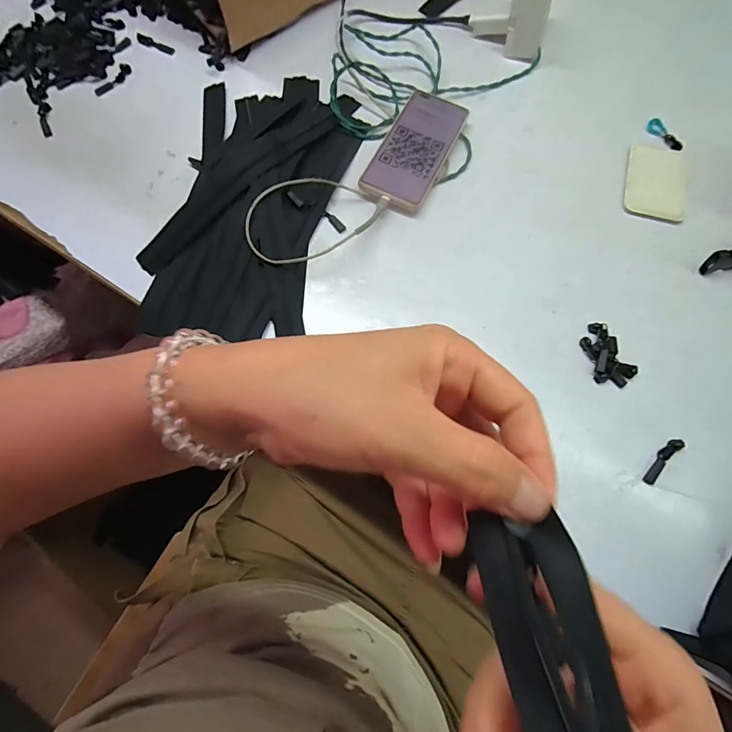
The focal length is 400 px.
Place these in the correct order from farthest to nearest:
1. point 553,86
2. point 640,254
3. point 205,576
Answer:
point 553,86, point 640,254, point 205,576

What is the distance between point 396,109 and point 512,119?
0.476ft

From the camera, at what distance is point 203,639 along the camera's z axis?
0.327 metres

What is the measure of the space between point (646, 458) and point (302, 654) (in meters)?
0.346

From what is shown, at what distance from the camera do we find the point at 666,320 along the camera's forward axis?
1.387ft

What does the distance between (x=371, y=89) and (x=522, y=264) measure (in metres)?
0.306

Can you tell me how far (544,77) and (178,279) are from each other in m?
0.525

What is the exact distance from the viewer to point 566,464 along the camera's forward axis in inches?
15.19

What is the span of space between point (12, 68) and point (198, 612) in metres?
0.703

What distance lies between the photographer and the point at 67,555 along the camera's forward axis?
35.94 inches

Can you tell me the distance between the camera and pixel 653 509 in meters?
0.363

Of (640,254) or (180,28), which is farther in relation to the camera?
(180,28)

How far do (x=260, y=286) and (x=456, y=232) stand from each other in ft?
0.740

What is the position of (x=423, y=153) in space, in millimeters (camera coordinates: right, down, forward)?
(67, -249, 474)

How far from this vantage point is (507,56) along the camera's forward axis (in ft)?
1.756

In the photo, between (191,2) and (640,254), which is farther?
(191,2)

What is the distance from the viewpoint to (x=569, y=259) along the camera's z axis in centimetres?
44.4

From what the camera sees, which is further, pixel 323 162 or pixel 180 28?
pixel 180 28

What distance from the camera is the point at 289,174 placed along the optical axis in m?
0.451

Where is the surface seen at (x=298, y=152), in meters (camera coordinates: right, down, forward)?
(-0.078, -0.246, 0.467)

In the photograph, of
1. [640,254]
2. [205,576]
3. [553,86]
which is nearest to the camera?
[205,576]

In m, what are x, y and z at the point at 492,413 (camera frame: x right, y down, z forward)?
(0.050, 0.019, 0.162)

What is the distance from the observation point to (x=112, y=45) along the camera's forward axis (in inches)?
21.43
